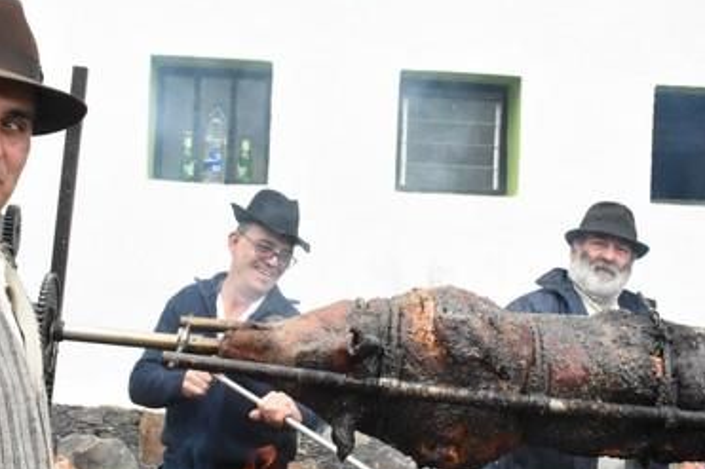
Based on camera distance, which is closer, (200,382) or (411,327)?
(411,327)

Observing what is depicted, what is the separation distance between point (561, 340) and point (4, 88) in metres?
1.79

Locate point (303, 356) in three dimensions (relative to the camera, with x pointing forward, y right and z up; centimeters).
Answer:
(321, -14, -36)

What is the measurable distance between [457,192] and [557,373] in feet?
10.7

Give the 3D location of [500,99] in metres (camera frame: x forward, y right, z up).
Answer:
(6.51, 0.89, 0.81)

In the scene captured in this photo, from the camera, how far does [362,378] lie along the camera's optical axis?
3163 mm

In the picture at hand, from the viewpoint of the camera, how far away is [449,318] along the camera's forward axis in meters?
3.25

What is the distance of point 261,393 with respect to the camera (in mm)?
4970

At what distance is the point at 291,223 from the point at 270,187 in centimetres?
112

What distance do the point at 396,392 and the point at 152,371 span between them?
1.99 meters

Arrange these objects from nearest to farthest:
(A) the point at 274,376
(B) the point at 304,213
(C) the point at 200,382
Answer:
(A) the point at 274,376, (C) the point at 200,382, (B) the point at 304,213

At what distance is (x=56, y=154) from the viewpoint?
6314 millimetres

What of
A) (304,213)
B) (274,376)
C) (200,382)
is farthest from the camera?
(304,213)

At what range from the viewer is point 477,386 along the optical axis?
3.21 meters

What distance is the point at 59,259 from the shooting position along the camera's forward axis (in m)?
3.63

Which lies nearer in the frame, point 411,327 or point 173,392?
point 411,327

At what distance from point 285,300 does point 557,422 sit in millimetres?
2206

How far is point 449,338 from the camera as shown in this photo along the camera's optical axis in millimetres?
3225

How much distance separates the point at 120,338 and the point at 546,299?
246 centimetres

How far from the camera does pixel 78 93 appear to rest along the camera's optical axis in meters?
3.45

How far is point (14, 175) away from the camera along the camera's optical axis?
2394 mm

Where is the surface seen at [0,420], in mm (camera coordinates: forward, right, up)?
(2177, -685, -366)

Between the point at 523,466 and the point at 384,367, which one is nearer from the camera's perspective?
the point at 384,367
